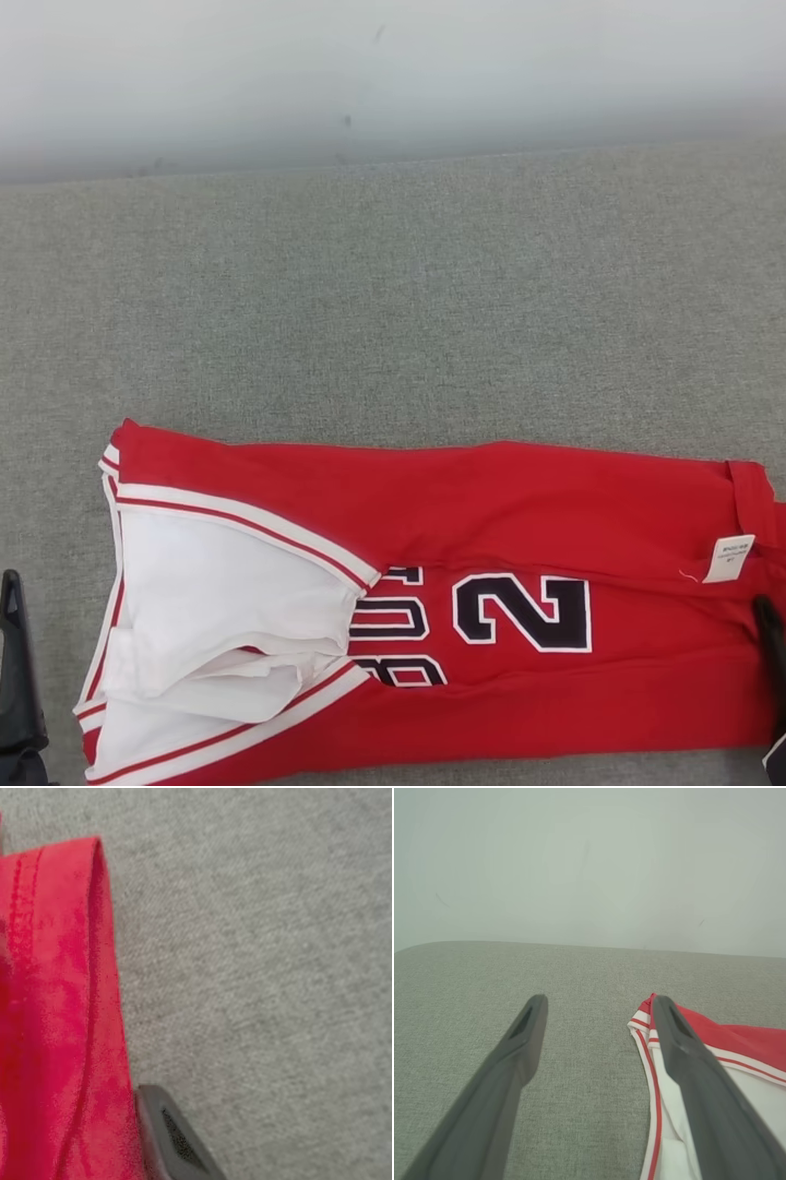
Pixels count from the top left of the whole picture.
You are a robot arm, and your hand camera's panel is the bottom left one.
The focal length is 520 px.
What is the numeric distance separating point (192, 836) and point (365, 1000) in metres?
0.059

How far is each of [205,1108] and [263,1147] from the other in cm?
1.2

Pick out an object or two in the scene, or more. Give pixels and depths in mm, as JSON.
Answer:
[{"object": "red hem", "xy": [36, 1017], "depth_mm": 102}]

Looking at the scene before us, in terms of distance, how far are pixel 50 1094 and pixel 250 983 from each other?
0.151 feet

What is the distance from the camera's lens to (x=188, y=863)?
0.134 meters

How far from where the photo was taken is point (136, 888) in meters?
0.131

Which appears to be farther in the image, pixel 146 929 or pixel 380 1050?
pixel 146 929

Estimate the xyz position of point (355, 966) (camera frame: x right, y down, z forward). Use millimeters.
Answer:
(29, -3, 114)

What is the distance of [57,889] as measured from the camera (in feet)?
0.387

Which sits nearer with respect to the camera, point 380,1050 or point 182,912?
point 380,1050

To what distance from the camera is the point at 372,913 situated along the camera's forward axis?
4.75 inches

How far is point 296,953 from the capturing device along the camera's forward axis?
11.6cm

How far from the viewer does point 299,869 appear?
0.130 m

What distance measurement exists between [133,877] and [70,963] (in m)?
0.033

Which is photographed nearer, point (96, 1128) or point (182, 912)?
point (96, 1128)

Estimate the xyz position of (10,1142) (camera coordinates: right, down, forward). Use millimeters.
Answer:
(-33, 28, 88)

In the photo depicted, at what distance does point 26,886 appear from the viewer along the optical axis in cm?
11.8

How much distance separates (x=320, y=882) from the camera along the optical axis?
12.7 cm
